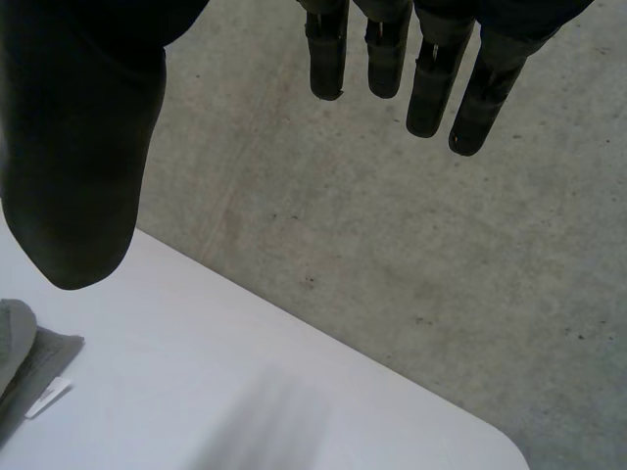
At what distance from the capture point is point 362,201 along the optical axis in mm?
665

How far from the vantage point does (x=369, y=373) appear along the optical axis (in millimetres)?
648

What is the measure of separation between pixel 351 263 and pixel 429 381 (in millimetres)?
254

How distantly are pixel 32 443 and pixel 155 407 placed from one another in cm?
10.7

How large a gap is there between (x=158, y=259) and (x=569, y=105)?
2.346 feet

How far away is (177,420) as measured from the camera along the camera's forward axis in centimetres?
39.2

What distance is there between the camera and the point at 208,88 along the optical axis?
2.280ft

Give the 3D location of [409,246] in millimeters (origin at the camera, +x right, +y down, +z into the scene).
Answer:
(169, 25, 660)

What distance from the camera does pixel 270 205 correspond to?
70.2 cm

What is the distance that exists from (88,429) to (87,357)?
9.7 centimetres

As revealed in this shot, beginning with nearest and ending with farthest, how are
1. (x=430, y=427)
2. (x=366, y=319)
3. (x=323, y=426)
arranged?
(x=323, y=426), (x=430, y=427), (x=366, y=319)

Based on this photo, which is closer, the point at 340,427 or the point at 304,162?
the point at 340,427

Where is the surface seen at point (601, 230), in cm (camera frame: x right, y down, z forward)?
(45.1, -0.2, 59.2)

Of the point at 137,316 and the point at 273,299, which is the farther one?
the point at 273,299

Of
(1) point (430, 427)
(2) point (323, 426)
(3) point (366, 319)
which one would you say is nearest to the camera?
(2) point (323, 426)

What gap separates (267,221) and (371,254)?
196mm

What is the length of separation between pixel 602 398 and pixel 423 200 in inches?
17.17

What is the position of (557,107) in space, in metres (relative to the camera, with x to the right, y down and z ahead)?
(0.376, -0.189, 0.580)

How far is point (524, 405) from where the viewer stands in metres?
0.66

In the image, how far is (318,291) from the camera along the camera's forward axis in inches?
27.85

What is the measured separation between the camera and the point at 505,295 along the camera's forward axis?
2.092 ft

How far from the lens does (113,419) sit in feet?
1.19
